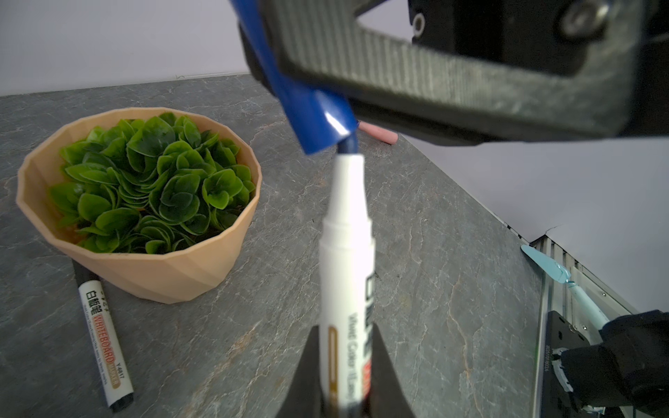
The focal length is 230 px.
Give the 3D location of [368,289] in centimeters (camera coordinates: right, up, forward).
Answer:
(0.7, -1.7, 5.2)

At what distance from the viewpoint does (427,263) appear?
14.83 inches

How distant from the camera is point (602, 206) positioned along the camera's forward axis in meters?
0.481

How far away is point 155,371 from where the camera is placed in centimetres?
19.7

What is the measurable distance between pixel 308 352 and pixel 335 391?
0.53 inches

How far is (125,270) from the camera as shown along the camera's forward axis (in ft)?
0.460

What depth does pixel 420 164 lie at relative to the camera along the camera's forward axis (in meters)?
0.544

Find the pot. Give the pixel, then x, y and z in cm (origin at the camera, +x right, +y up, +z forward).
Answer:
[151, 267], at (-11.4, -3.5, 14.3)

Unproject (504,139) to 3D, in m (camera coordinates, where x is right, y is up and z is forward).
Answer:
(0.044, 0.017, 0.063)

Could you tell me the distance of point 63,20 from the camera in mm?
303

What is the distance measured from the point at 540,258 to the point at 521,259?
0.038 meters

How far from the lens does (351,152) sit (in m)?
0.049

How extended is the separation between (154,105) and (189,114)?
22.8 cm

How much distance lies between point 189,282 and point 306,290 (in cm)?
13.0

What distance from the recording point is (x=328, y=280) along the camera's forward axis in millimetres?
51

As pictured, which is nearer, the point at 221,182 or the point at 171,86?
the point at 221,182

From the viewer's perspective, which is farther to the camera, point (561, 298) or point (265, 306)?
point (561, 298)

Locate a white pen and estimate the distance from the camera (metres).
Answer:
(347,231), 0.049 metres

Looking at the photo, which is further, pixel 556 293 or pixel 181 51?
pixel 556 293
